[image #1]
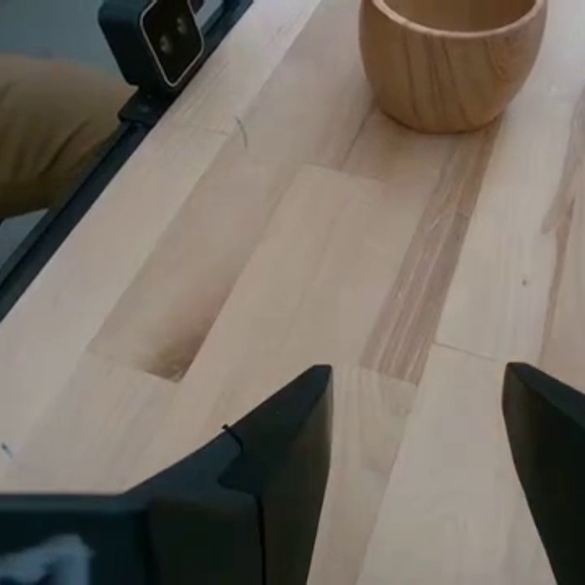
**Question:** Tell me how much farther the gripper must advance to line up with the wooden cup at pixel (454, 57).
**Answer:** ~17 centimeters

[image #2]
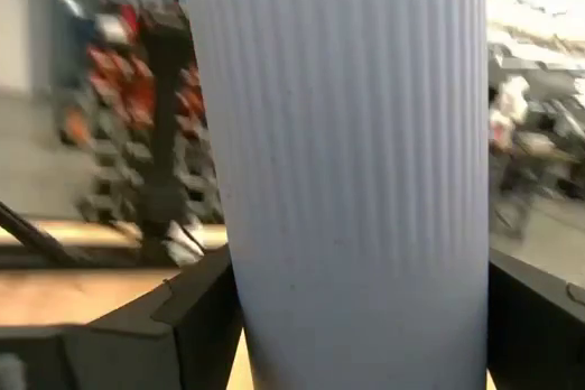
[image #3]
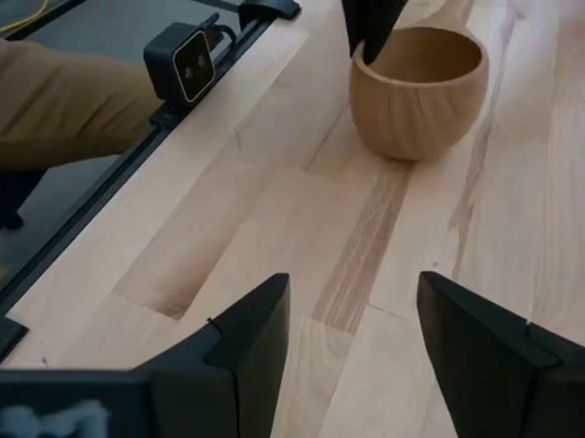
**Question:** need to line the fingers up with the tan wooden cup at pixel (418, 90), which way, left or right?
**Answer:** right

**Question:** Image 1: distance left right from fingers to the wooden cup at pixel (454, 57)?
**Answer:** right by 3 centimeters

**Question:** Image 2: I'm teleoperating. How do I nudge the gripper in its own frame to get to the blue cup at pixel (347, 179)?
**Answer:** left by 1 centimeter; up by 4 centimeters; back by 4 centimeters

